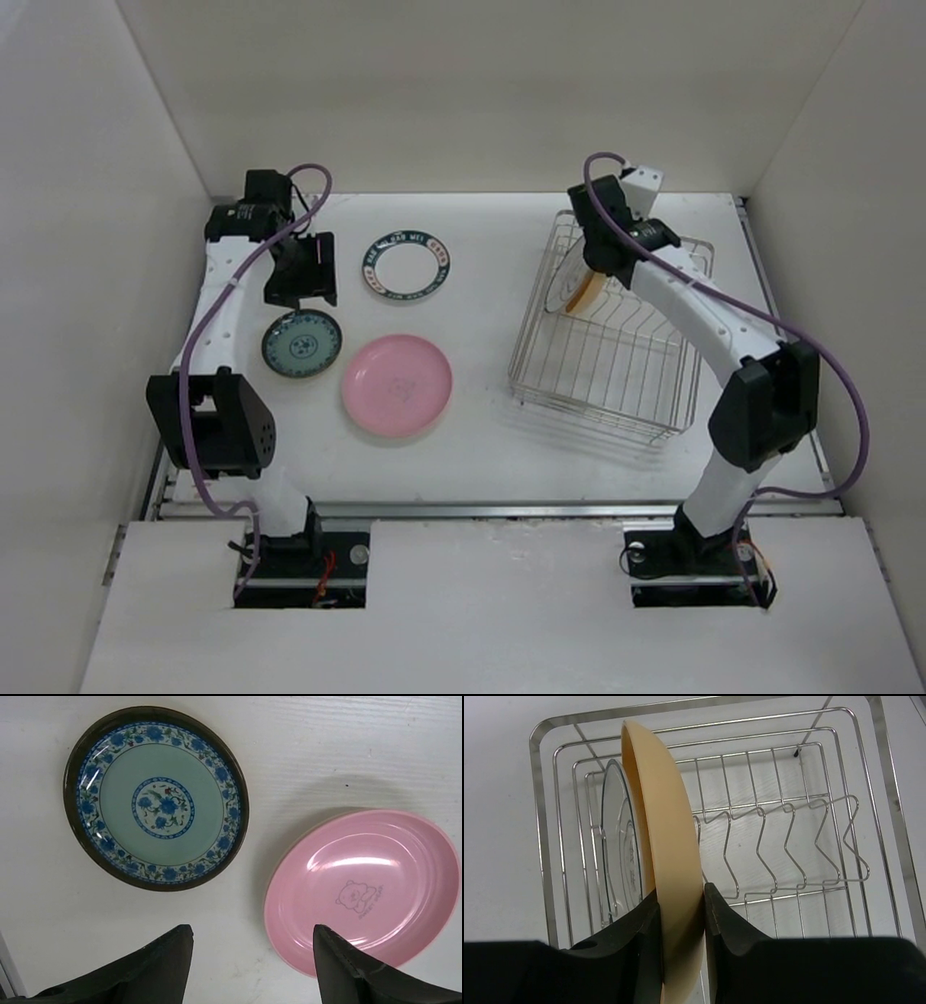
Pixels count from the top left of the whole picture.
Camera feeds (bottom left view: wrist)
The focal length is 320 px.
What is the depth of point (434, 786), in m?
0.300
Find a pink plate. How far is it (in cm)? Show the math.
Location: (364, 891)
Edge pixels: (265, 902), (459, 880)
Span in pixels = sqrt((459 - 265)^2 + (902 - 880)^2) = 195 px
Real span ≈ 19.3 cm
Distance from the camera = focal length * real span / span in pixels = 320 * 19.3 / 195 = 31.7 cm
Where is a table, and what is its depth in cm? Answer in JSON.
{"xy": [252, 937], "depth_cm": 36.1}
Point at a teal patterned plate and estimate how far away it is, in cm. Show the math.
Location: (156, 798)
Edge pixels: (64, 798), (248, 798)
Span in pixels = 248 - 64 = 184 px
Real span ≈ 14.8 cm
Distance from the camera = focal length * real span / span in pixels = 320 * 14.8 / 184 = 25.7 cm
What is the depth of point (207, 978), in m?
0.383
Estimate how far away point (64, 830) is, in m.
0.285
